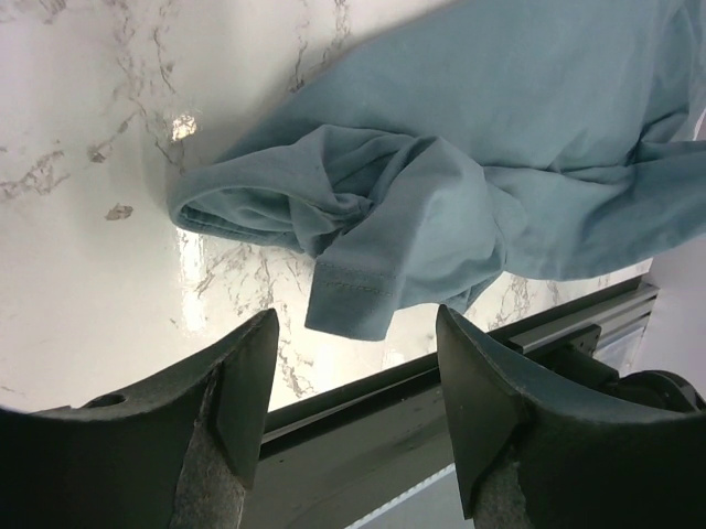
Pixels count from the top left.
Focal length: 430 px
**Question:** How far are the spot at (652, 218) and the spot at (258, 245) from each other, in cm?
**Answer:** 36.0 centimeters

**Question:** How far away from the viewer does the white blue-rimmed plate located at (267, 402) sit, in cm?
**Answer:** Not in this picture

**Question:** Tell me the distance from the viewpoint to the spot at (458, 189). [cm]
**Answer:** 19.8 centimeters

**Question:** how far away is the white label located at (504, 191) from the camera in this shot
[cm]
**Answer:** Not in the image

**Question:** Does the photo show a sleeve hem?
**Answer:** Yes

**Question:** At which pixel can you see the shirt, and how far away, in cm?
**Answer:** (496, 144), 29.9 centimeters

